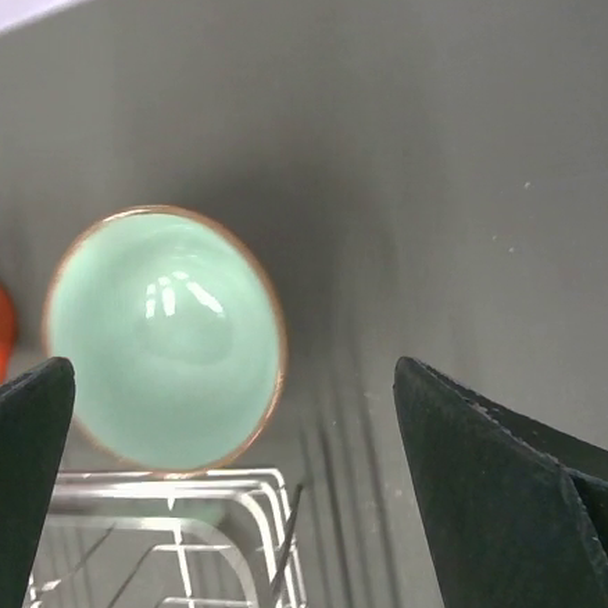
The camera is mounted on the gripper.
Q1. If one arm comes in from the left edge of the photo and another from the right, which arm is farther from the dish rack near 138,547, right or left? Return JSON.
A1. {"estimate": "right"}

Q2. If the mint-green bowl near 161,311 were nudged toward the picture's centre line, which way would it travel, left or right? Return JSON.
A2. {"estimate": "right"}

